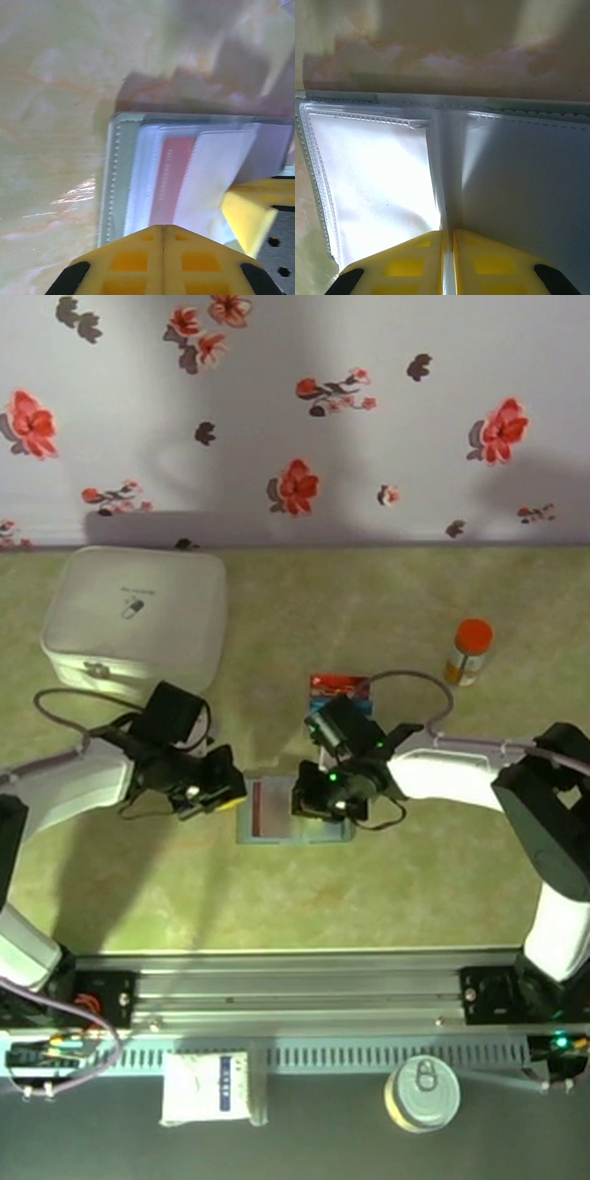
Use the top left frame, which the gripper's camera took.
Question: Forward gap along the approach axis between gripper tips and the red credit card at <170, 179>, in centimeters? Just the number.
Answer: 3.2

